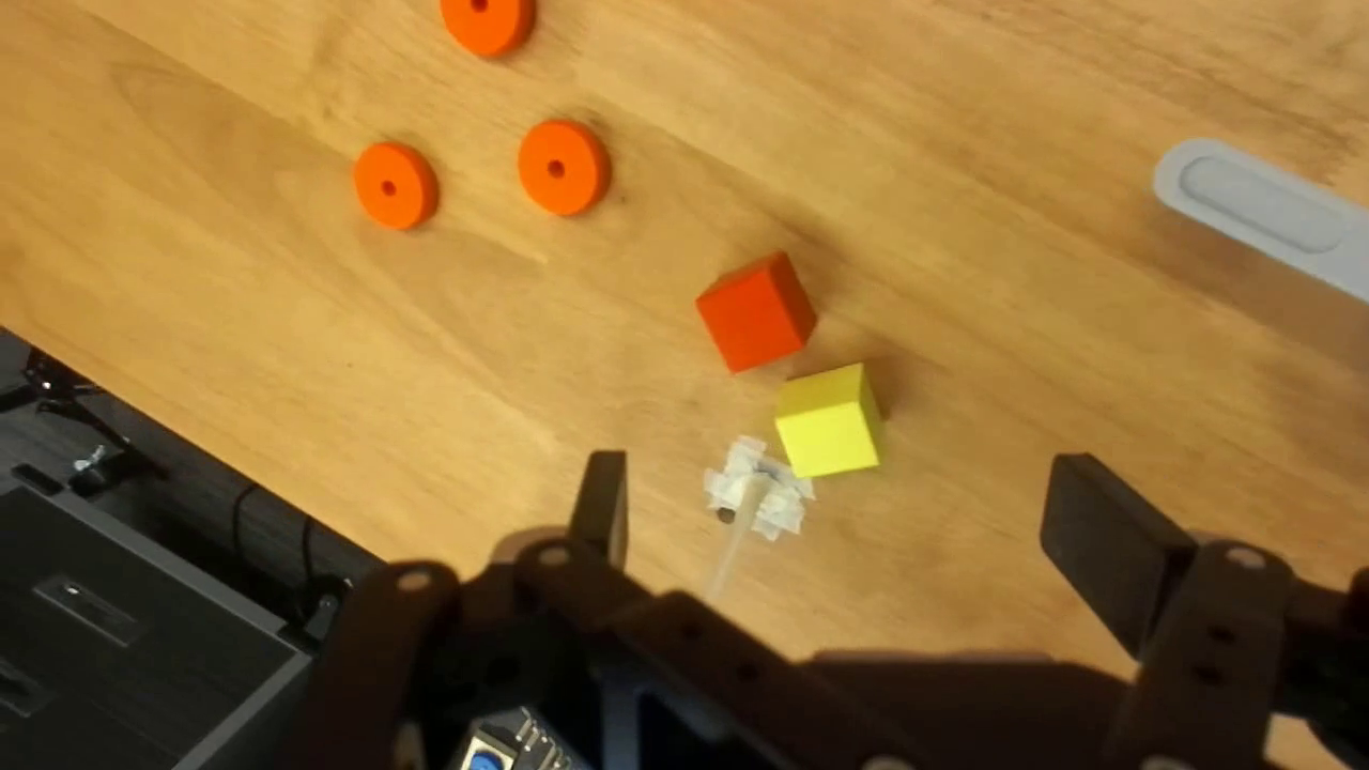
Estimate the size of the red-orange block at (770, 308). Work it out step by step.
True size ≈ 4.0 cm
Endpoints: (712, 338), (805, 291)
Size in pixels = sqrt((805 - 712)^2 + (338 - 291)^2) = 104 px
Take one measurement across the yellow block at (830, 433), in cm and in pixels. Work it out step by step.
True size ≈ 4.1 cm
Endpoints: (815, 373), (841, 472)
Size in pixels = sqrt((841 - 815)^2 + (472 - 373)^2) = 102 px
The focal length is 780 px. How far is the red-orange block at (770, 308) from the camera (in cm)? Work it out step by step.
Distance = focal length * true size / size in pixels = 780 * 4.0 / 104 = 30.0 cm
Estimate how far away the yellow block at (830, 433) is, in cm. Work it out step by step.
Distance = focal length * true size / size in pixels = 780 * 4.1 / 102 = 31.4 cm
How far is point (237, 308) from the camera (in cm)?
41.1
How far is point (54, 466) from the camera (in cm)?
180.7
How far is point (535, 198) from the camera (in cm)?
31.9
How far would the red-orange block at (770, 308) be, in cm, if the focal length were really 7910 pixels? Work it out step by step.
Distance = focal length * true size / size in pixels = 7910 * 4.0 / 104 = 304.2 cm
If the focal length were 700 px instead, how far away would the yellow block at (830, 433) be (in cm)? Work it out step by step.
Distance = focal length * true size / size in pixels = 700 * 4.1 / 102 = 28.1 cm
